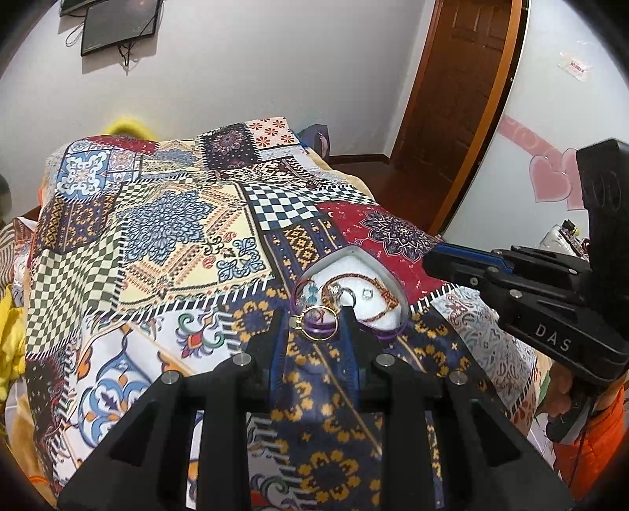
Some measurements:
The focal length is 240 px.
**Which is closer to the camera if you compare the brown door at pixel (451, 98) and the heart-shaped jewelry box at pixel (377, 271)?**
The heart-shaped jewelry box.

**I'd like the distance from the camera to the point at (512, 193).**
79.1cm.

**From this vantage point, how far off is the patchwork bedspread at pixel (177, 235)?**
24.6cm.

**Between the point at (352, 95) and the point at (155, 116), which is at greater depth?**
The point at (352, 95).

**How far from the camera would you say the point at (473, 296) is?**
23.8cm.

